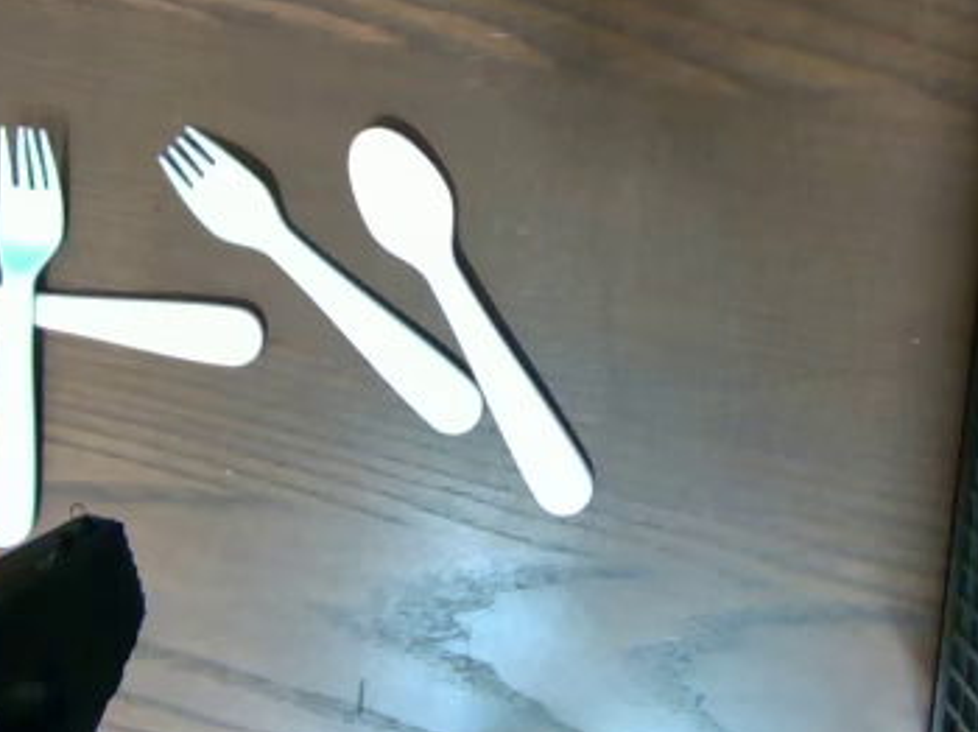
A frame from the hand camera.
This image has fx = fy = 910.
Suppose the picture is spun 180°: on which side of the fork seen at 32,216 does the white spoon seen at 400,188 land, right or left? left
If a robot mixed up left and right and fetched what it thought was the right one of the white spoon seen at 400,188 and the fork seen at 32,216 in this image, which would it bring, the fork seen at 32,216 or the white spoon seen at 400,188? the fork
